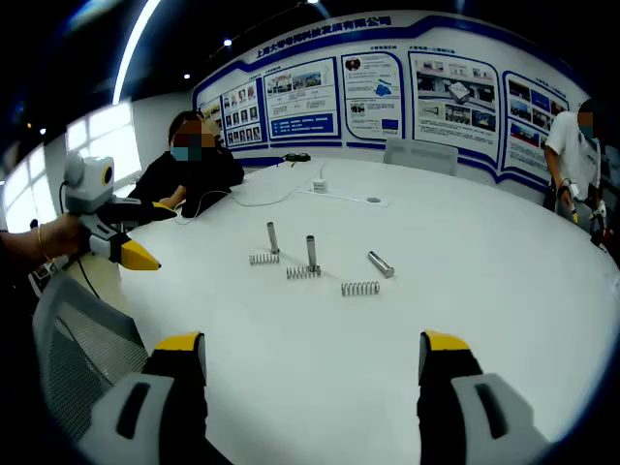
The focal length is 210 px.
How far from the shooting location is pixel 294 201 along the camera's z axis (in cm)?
58.2

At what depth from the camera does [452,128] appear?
144.0 cm

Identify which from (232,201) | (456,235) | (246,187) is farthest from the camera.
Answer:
(246,187)

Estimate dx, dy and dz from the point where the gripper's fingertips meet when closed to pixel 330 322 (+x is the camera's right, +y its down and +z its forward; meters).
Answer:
(0.017, 0.037, 0.105)

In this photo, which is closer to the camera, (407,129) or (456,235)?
(456,235)

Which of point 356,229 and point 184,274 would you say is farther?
point 356,229

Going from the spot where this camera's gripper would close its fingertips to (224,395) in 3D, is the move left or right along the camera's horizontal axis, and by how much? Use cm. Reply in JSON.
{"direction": "left", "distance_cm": 9.4}

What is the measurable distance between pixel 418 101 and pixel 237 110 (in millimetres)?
2806

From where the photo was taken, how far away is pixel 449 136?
4.953 ft

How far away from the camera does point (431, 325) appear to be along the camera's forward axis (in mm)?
205

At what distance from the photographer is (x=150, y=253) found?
1.283ft

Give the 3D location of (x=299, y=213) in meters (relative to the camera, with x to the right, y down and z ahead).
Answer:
(-0.034, -0.065, 0.503)

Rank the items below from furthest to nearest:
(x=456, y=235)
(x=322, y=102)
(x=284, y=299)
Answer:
(x=322, y=102)
(x=456, y=235)
(x=284, y=299)

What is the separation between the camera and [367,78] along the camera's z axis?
5.377 feet

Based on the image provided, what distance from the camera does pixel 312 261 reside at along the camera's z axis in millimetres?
305

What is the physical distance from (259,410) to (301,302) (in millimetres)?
150

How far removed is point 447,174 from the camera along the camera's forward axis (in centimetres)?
86.1

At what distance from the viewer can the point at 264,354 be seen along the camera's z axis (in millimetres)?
195

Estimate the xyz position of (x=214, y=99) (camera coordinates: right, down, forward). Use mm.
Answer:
(-1935, -2743, 2936)

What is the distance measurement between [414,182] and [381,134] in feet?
5.147

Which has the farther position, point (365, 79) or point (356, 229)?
point (365, 79)

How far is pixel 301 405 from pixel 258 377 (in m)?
0.054

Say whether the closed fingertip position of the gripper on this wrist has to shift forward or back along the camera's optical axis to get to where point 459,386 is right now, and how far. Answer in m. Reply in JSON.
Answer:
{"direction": "back", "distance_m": 0.081}

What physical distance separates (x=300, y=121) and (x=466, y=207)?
246.3cm

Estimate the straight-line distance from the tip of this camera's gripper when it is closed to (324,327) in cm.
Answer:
10.7

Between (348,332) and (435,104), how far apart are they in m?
2.207

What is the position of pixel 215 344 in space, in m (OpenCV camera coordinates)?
(-0.118, 0.126, 0.202)
